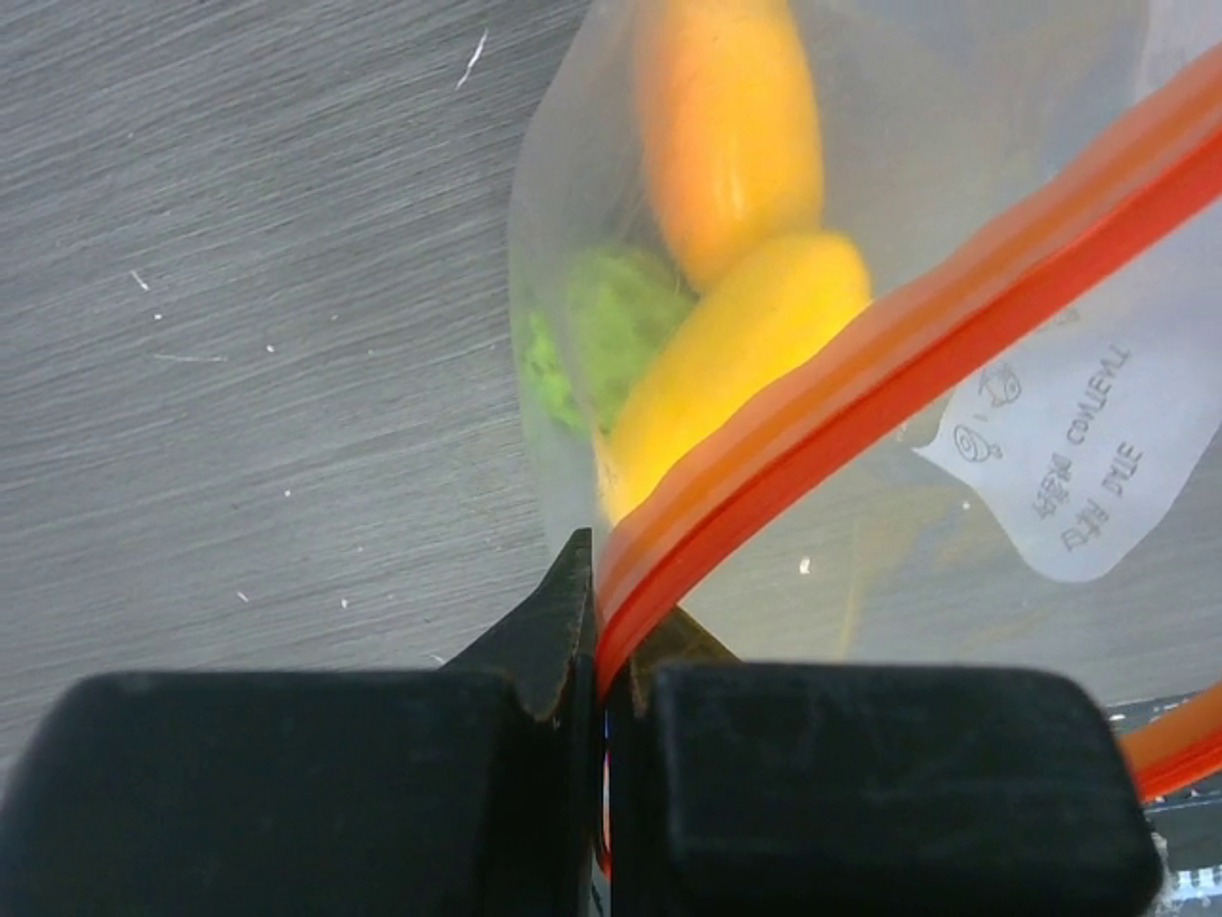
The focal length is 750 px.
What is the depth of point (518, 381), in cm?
34.6
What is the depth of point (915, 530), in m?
0.35
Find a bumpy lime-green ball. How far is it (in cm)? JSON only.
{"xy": [625, 297], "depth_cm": 30.7}
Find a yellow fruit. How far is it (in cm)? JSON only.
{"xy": [728, 115], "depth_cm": 28.2}
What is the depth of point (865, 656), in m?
0.38
